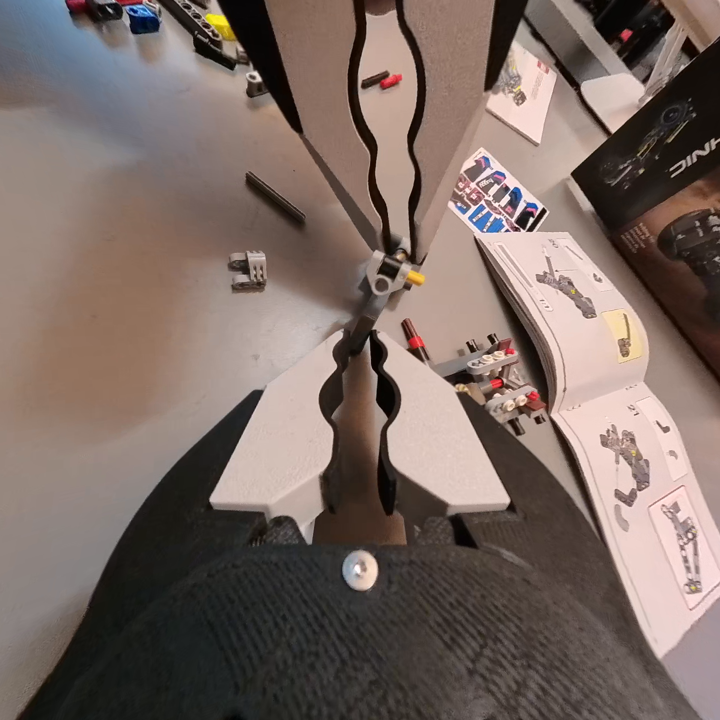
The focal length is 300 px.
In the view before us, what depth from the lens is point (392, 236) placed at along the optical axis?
145 millimetres

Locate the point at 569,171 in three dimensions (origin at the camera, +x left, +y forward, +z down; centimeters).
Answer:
(-19.9, 28.7, -17.9)

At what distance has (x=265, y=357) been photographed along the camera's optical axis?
145 millimetres

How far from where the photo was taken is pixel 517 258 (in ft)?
0.707

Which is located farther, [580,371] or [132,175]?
[580,371]

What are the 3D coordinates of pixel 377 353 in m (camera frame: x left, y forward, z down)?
(-0.007, 0.122, -0.003)

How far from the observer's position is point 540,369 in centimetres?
19.8

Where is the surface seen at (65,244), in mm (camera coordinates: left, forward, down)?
(128, 131, -50)

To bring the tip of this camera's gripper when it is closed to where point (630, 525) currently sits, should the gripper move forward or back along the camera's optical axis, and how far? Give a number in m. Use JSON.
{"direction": "forward", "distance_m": 0.029}

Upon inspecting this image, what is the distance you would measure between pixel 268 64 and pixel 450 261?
0.467 feet

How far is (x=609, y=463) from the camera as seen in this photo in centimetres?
18.6

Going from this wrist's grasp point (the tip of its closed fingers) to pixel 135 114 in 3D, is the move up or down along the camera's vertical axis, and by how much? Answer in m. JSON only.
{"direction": "up", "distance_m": 0.116}

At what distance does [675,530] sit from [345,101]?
29.6 cm

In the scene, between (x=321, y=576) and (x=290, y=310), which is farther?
(x=290, y=310)

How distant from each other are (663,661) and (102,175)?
381 millimetres

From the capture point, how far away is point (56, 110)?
5.78 inches

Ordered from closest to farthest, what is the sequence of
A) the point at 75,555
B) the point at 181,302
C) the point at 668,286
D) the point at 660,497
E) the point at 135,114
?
1. the point at 75,555
2. the point at 181,302
3. the point at 135,114
4. the point at 660,497
5. the point at 668,286

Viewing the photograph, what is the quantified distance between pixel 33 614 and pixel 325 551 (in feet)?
0.386

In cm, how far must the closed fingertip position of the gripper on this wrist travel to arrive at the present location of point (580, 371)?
14.5

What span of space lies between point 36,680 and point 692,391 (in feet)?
1.324

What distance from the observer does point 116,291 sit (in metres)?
0.132

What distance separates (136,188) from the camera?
148 mm

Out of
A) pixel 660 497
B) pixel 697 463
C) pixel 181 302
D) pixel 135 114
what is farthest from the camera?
pixel 697 463

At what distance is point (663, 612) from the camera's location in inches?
6.75

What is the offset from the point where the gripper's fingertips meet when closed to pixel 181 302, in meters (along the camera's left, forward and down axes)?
(0.082, -0.013, -0.012)

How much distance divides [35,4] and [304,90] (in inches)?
7.58

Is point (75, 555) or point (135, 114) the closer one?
point (75, 555)
